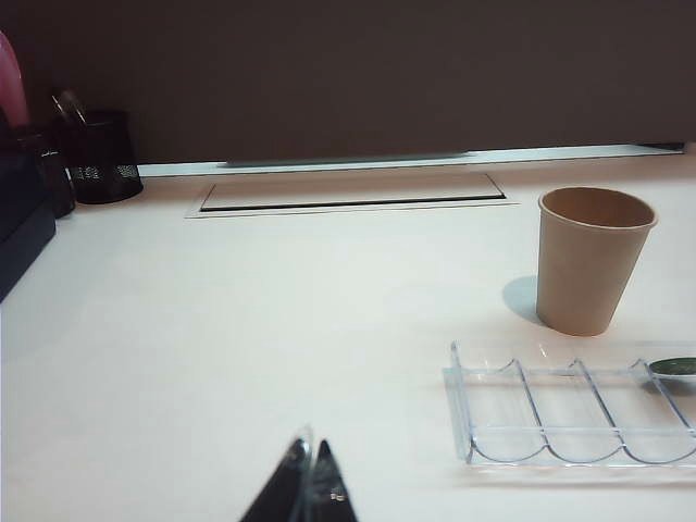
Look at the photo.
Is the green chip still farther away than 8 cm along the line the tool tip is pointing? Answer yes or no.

Yes

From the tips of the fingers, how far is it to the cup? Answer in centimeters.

29.7 cm

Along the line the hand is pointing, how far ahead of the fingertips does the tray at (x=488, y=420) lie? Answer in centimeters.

15.0 cm

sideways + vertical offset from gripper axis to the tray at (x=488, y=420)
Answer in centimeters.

Right by 8.7 cm and down by 14.7 cm

